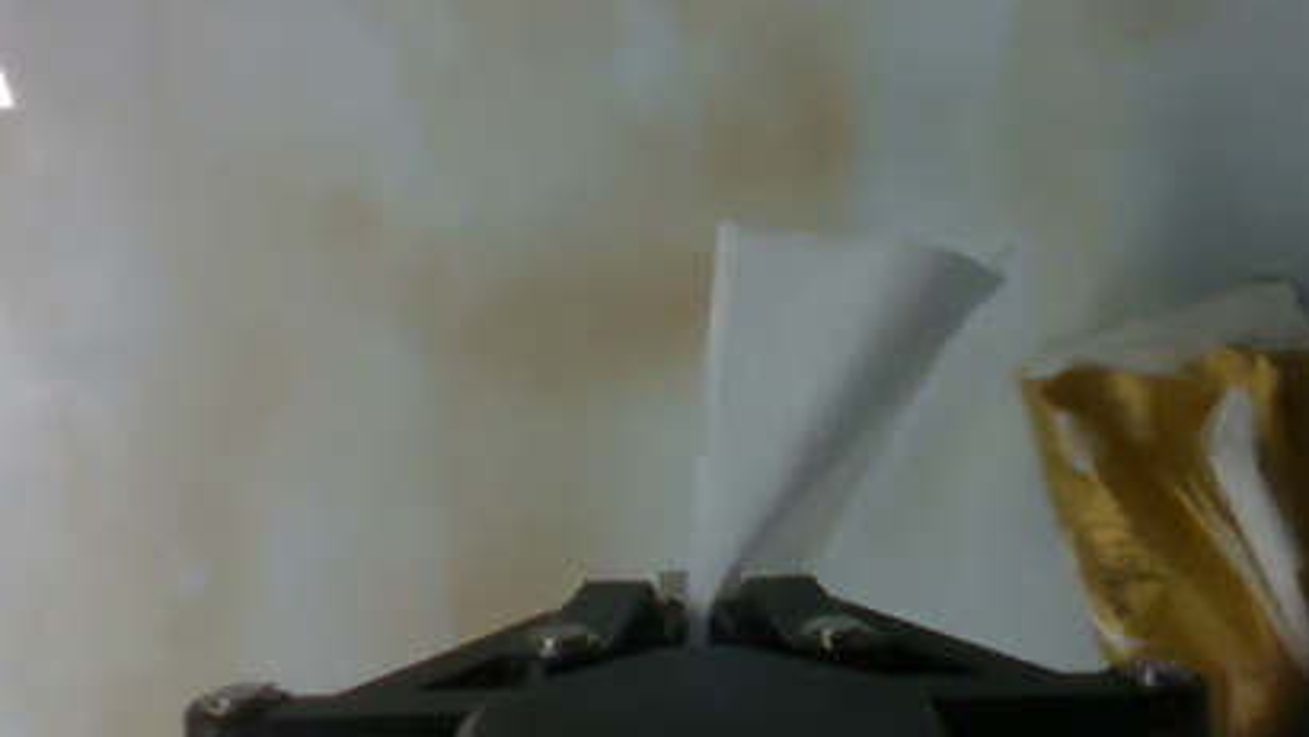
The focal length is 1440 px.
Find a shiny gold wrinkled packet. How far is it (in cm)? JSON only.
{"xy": [1214, 486], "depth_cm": 40.0}
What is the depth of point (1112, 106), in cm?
45.0
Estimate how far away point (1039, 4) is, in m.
0.450
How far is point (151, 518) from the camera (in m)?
0.465
